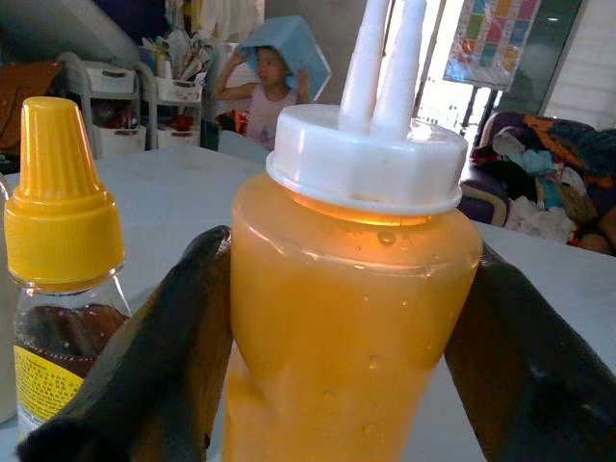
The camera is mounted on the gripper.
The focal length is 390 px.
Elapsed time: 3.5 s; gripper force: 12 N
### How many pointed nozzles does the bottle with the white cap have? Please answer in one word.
Two

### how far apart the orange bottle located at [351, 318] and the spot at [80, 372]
0.110m

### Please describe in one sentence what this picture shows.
A gripper with dark fingers holds a squeeze bottle of orange liquid above a pale table, with a yellow-capped bottle beside it and a child in the background holding a blue object overhead.

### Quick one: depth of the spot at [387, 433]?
0.080m

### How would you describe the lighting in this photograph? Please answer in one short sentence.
Bright light enters from the back of the room, leaving parts of the foreground in shadow.

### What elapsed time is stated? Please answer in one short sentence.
The stated elapsed time is 3.5 s.

